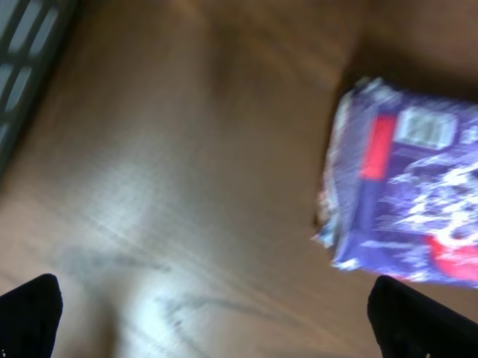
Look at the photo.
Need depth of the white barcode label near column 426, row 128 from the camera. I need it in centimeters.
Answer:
19.6 centimeters.
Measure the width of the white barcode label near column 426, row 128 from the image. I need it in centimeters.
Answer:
2.2 centimeters.
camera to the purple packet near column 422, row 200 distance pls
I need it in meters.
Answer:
0.202 meters.
